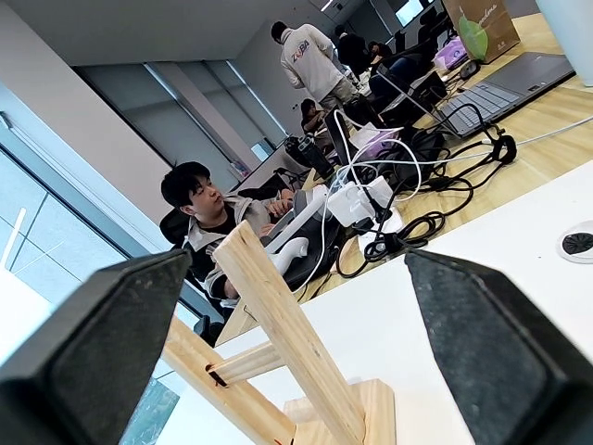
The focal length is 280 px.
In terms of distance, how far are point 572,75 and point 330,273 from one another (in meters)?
0.580

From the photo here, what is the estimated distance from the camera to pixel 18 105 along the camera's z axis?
1.339 m

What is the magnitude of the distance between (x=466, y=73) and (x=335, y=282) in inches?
35.54

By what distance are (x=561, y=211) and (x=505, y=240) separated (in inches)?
2.38

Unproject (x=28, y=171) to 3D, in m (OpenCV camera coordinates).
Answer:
(-1.508, -0.384, 1.572)

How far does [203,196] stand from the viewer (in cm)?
106.8

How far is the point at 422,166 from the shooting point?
60.9 cm

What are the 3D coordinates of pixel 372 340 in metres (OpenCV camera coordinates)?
(0.097, 0.130, 0.361)

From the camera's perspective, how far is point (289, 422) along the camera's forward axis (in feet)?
0.980

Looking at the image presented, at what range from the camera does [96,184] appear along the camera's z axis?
4.959 ft

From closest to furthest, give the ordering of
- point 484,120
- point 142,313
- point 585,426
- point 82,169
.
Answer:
1. point 585,426
2. point 142,313
3. point 484,120
4. point 82,169

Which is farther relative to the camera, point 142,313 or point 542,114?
point 542,114

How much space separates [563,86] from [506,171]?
0.239 metres

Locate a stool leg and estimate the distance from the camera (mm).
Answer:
(288, 342), 195 mm

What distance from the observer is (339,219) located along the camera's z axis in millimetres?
625

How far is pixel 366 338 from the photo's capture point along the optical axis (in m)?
0.371

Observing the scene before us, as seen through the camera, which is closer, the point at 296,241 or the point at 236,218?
the point at 296,241

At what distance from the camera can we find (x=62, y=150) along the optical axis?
4.713 feet
